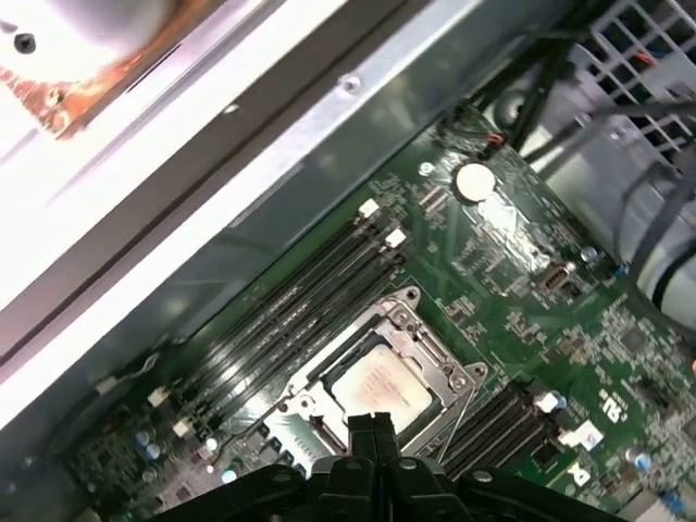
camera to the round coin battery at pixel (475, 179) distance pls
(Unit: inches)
9.1 in
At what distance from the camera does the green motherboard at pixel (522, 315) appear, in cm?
23.6 cm
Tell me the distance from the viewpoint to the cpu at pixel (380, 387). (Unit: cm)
22.9 cm
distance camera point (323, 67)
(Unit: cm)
8.8 cm
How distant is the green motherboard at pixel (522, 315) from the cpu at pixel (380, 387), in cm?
8.7 cm
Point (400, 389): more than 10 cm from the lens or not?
Yes
